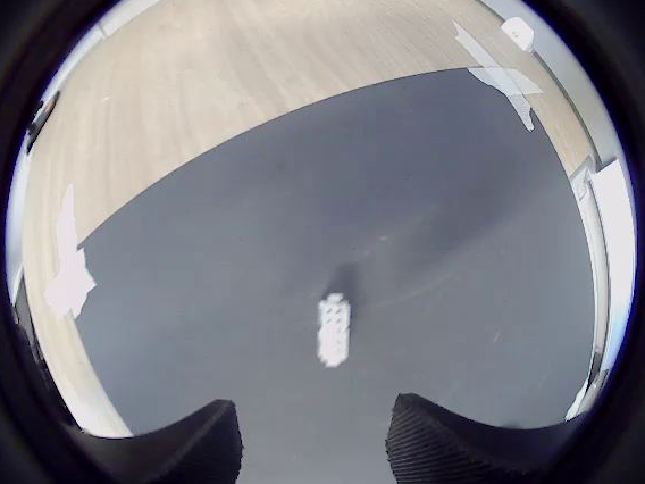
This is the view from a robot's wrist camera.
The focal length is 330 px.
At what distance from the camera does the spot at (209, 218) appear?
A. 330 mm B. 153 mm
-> B.
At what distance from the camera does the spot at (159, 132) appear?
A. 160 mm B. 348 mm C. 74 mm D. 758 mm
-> A.
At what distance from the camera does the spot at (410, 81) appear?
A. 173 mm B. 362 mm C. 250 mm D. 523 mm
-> A.
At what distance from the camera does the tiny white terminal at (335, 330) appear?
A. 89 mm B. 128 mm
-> B.
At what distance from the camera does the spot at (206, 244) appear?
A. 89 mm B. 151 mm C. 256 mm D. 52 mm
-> B.
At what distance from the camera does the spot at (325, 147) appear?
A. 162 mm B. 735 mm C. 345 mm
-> A.
